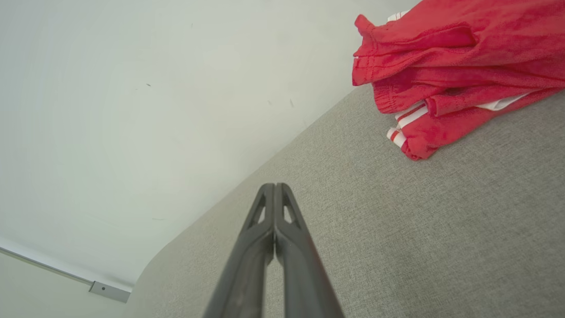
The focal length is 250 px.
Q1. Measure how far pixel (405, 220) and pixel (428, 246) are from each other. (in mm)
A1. 27 mm.

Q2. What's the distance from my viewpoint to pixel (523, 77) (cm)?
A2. 16.8 cm.

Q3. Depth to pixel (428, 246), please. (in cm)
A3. 16.4 cm.

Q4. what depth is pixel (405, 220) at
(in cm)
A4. 18.8 cm.

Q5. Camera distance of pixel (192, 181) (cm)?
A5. 66.7 cm.

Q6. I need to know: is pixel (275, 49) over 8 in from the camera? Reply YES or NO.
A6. YES.

